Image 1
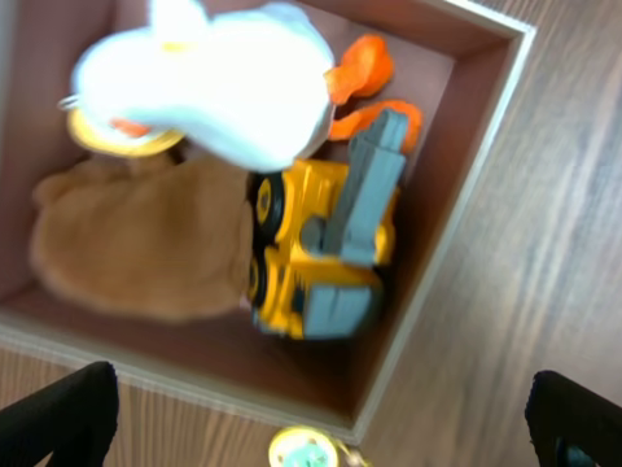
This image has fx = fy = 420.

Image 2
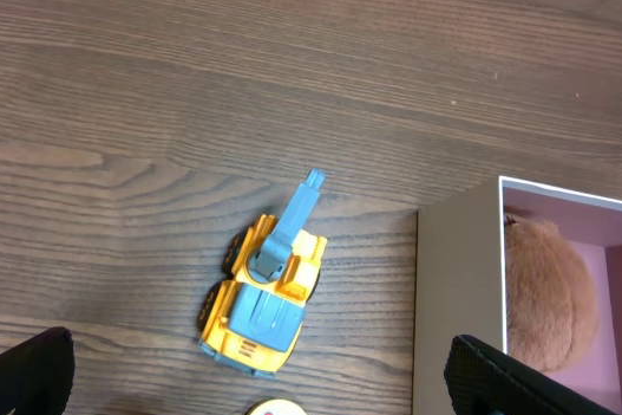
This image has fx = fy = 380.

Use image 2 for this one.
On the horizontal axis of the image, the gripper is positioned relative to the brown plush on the left.
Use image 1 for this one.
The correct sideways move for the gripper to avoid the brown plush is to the right.
